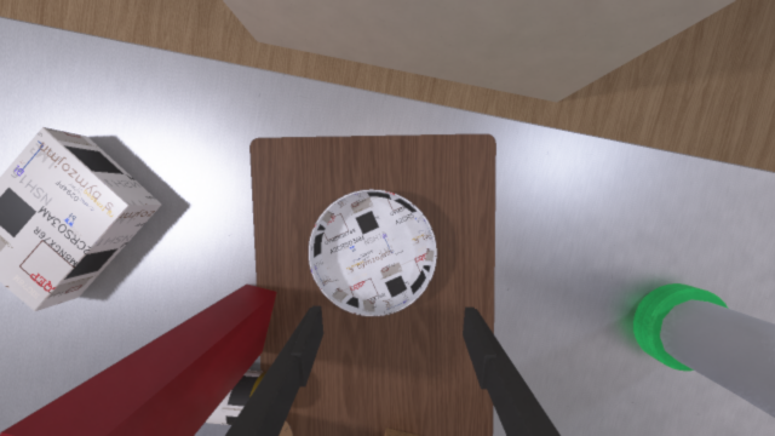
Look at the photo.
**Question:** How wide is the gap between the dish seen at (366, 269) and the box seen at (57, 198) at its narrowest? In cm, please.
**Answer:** About 17.0 centimeters.

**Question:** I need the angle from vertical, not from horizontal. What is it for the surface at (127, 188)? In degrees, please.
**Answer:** About 0°.

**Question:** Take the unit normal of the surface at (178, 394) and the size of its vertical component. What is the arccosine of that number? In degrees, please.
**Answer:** About 90°.

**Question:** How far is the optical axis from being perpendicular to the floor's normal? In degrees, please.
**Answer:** About 86°.

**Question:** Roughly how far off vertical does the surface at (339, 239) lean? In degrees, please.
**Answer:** About 90°.

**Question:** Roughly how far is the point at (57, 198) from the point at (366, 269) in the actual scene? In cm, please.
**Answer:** About 30.1 centimeters.

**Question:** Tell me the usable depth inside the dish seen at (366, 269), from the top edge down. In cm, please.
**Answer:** About 2.5 centimeters.

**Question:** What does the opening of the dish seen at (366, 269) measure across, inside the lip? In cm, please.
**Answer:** About 12.6 centimeters.

